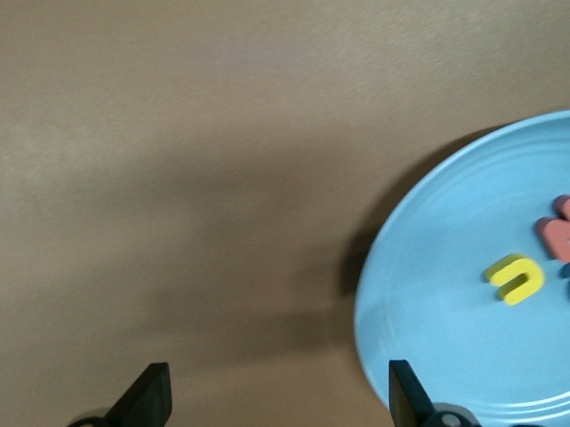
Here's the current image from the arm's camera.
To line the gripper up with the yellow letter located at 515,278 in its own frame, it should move 0.124 m right and 0.030 m up.
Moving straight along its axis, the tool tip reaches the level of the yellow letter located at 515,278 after 0.036 m.
